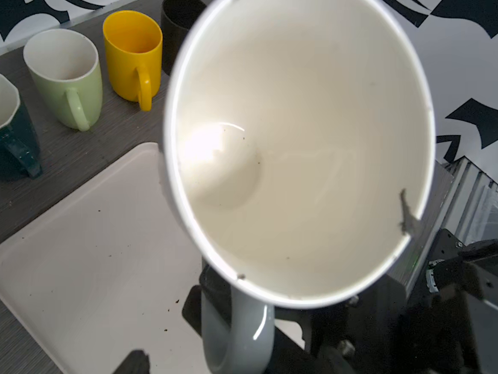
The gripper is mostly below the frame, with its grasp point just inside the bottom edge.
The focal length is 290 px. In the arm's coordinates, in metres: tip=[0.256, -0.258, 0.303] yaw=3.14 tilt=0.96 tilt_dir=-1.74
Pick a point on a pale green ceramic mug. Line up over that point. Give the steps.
Pale green ceramic mug: pixel (61, 55)
Going straight down, the gripper lands at: (218, 368)
Error right in the picture ≈ -0.178 m
Error up in the picture ≈ 0.339 m
Picture right, in the arm's axes = (cos(yaw), sin(yaw)) = (cos(3.14), sin(3.14)) = (-1.000, 0.002)
Picture up, in the arm's axes = (-sin(yaw), cos(yaw)) = (-0.002, -1.000)
Move = error right · picture right + error up · picture up = -0.178 · (-1.000, 0.002) + 0.339 · (-0.002, -1.000) = (0.177, -0.339) m
Target = tip + move = (0.256, -0.258) + (0.177, -0.339) = (0.433, -0.597) m
Distance to move = √(0.177² + (-0.339)²) = 0.382 m
Lined up before the move (within 0.02 m)? 0.382 ≥ 0.02, so no
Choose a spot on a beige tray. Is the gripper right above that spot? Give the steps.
Beige tray: pixel (95, 274)
Going straight down, the gripper lands at: (218, 368)
Error right in the picture ≈ -0.104 m
Error up in the picture ≈ 0.094 m
Picture right, in the arm's axes = (cos(yaw), sin(yaw)) = (cos(3.14), sin(3.14)) = (-1.000, 0.002)
Picture up, in the arm's axes = (-sin(yaw), cos(yaw)) = (-0.002, -1.000)
Move = error right · picture right + error up · picture up = -0.104 · (-1.000, 0.002) + 0.094 · (-0.002, -1.000) = (0.104, -0.094) m
Target = tip + move = (0.256, -0.258) + (0.104, -0.094) = (0.360, -0.352) m
Distance to move = √(0.104² + (-0.094)²) = 0.140 m
Lined up (within 0.02 m)? 0.140 ≥ 0.02, so no
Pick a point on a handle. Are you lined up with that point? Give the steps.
Handle: pixel (72, 95)
Going straight down, the gripper lands at: (218, 368)
Error right in the picture ≈ -0.146 m
Error up in the picture ≈ 0.269 m
Picture right, in the arm's axes = (cos(yaw), sin(yaw)) = (cos(3.14), sin(3.14)) = (-1.000, 0.002)
Picture up, in the arm's axes = (-sin(yaw), cos(yaw)) = (-0.002, -1.000)
Move = error right · picture right + error up · picture up = -0.146 · (-1.000, 0.002) + 0.269 · (-0.002, -1.000) = (0.145, -0.269) m
Target = tip + move = (0.256, -0.258) + (0.145, -0.269) = (0.401, -0.527) m
Distance to move = √(0.145² + (-0.269)²) = 0.306 m
Lined up (within 0.02 m)? 0.306 ≥ 0.02, so no
